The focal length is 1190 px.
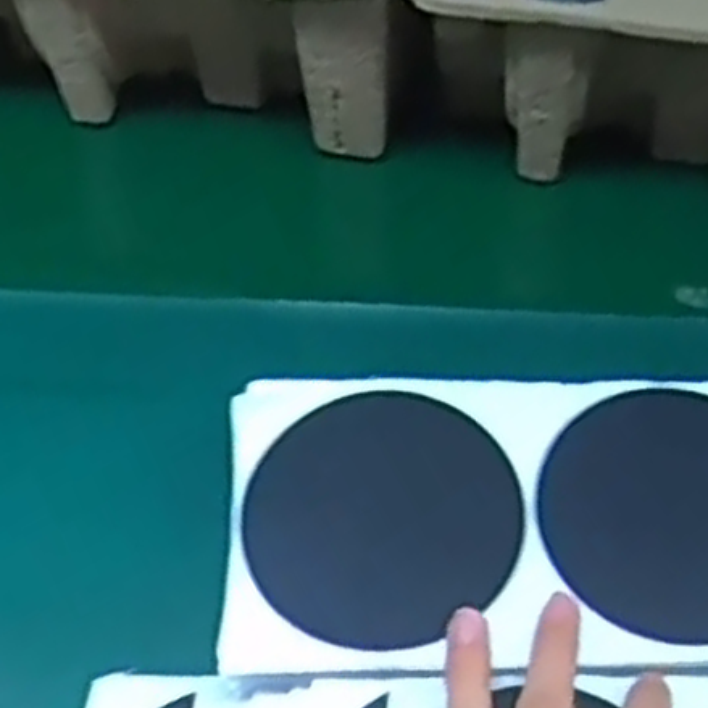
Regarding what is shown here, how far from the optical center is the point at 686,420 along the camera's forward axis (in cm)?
41.8

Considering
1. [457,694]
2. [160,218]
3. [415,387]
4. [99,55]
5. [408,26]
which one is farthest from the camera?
[160,218]

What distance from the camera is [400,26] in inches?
20.03

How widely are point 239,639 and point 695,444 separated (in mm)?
170

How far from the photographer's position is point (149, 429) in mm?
467

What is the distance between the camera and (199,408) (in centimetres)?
46.5

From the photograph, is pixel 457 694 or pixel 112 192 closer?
pixel 457 694

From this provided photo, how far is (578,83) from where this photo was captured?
0.516 m

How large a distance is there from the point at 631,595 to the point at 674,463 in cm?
5.5

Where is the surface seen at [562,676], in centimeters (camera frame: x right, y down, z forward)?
(6.3, 9.7, 35.5)

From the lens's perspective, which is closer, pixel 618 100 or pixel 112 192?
pixel 618 100

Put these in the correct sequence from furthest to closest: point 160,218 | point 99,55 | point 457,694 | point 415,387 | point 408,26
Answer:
point 160,218 > point 99,55 > point 408,26 > point 415,387 > point 457,694

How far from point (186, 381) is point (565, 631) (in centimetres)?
18.6

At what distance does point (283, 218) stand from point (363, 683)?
0.297 metres

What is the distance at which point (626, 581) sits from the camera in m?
0.383

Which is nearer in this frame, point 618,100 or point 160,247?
point 618,100

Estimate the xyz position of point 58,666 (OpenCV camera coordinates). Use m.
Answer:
(-0.103, 0.110, 0.426)

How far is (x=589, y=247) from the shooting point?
0.565 m

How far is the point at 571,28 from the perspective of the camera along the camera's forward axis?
48.5cm

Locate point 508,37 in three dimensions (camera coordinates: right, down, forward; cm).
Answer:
(6.7, -13.7, 50.9)

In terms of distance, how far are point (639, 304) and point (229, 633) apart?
0.893 feet

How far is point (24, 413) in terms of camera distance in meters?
0.486

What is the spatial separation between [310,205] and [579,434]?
0.772ft
